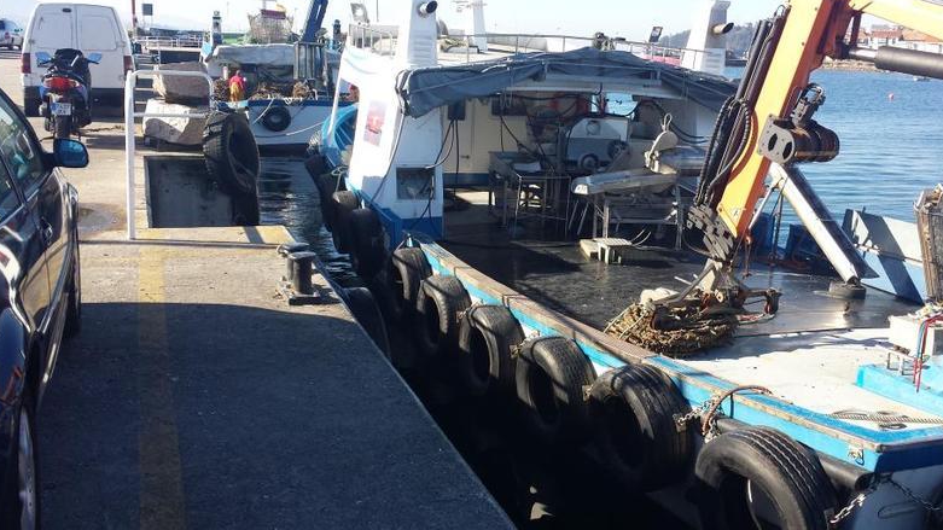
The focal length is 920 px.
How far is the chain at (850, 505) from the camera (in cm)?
456.2
